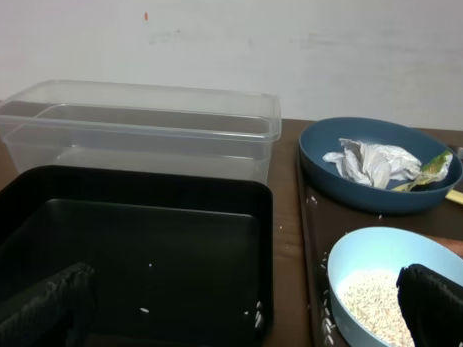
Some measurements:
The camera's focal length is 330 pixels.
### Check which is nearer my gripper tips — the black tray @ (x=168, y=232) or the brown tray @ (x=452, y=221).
the black tray

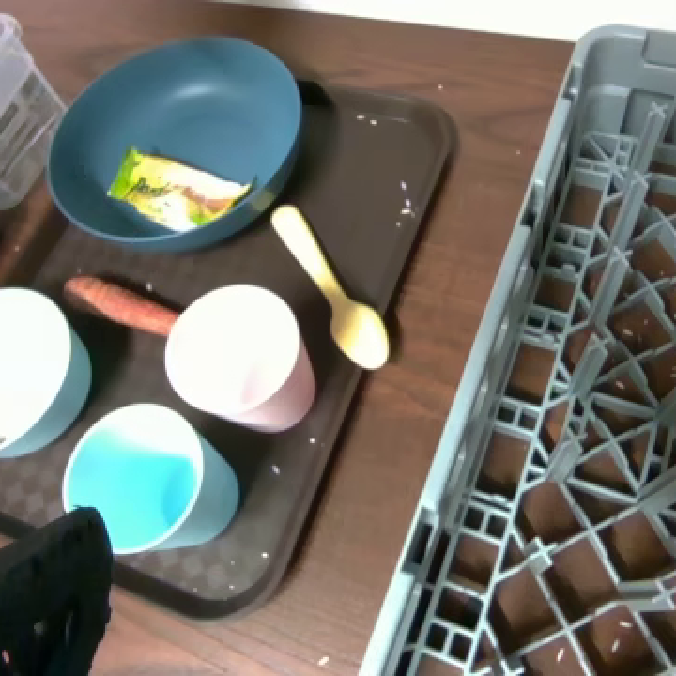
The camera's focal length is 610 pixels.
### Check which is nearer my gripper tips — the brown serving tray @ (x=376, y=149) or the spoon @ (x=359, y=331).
the spoon

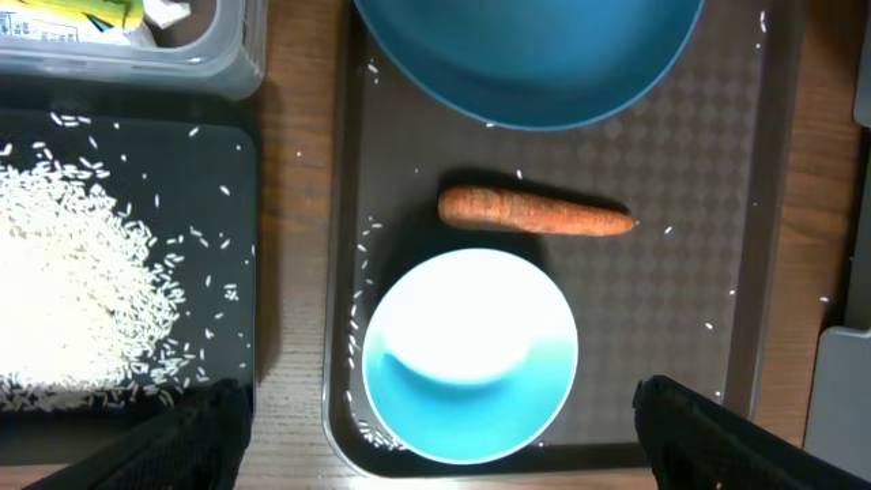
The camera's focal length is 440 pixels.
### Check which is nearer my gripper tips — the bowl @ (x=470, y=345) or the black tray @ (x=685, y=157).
the bowl

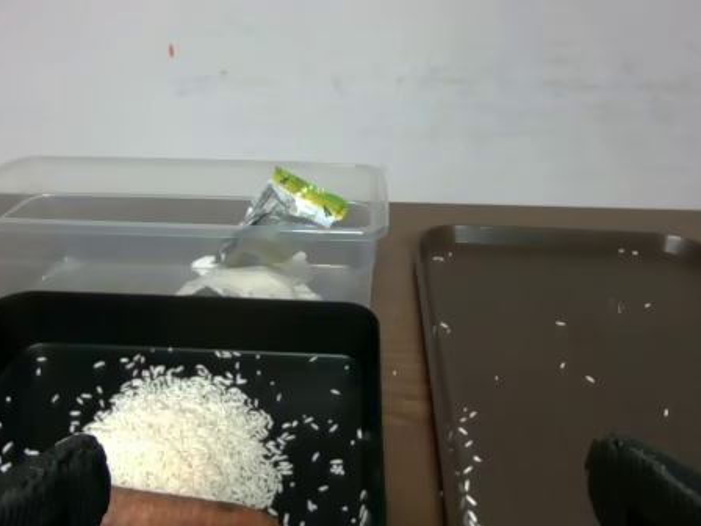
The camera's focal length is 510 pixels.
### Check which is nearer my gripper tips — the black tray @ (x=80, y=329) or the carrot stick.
the carrot stick

